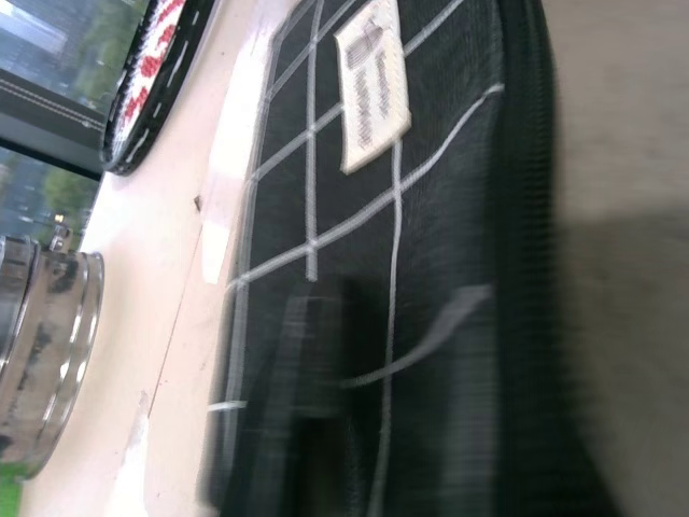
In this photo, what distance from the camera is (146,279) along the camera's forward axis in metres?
0.29

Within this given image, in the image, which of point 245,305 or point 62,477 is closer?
point 245,305

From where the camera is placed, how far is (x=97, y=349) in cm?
32.4

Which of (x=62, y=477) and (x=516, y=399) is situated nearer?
(x=516, y=399)

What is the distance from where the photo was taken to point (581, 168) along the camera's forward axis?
81 mm

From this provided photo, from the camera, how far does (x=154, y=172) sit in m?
0.37

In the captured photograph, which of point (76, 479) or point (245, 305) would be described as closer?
point (245, 305)

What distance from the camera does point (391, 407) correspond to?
0.08 metres

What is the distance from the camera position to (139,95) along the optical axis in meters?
0.41

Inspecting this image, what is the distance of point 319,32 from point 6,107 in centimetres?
64.5

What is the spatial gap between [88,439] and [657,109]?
0.35m

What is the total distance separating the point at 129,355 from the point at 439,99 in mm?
256

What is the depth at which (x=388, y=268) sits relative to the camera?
9.1cm

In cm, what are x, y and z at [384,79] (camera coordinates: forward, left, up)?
(11.7, -1.1, 5.0)

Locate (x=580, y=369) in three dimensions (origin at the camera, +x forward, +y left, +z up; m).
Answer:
(0.067, -0.038, -0.017)

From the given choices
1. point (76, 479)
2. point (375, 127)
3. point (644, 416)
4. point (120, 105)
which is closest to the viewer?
point (644, 416)

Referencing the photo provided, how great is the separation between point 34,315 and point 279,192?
0.877ft

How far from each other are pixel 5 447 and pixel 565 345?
0.40 metres

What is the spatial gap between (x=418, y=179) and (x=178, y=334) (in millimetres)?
177

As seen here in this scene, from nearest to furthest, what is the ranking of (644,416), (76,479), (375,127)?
(644,416), (375,127), (76,479)

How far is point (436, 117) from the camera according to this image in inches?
3.72

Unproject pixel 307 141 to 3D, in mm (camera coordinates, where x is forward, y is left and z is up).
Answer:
(140, 12, 39)

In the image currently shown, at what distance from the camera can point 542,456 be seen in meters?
0.06
